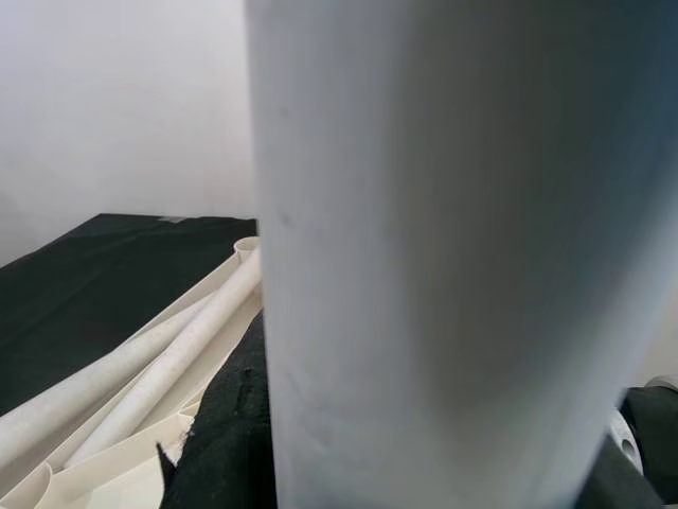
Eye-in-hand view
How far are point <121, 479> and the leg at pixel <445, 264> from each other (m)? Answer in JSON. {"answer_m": 0.406}
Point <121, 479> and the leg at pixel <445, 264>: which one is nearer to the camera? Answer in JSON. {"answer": "leg at pixel <445, 264>"}
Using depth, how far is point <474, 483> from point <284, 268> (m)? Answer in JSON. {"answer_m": 0.042}
